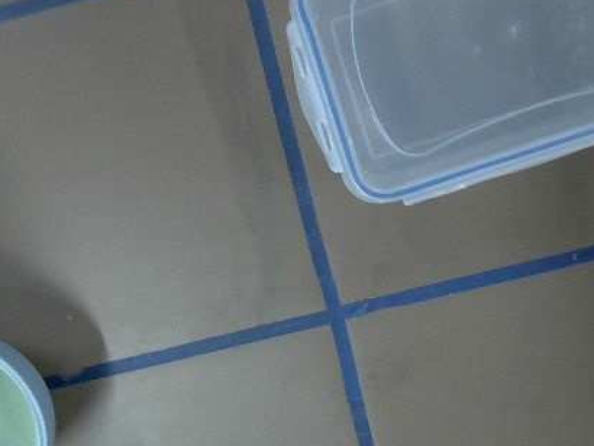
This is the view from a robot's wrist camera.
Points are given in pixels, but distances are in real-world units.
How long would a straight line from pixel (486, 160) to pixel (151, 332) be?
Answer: ~24.9 cm
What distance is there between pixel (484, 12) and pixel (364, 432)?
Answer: ~28.7 cm
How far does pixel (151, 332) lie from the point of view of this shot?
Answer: ~45.7 cm
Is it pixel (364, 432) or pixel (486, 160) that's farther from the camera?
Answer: Pixel (364, 432)
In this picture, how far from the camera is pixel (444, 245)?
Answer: ~43.4 cm
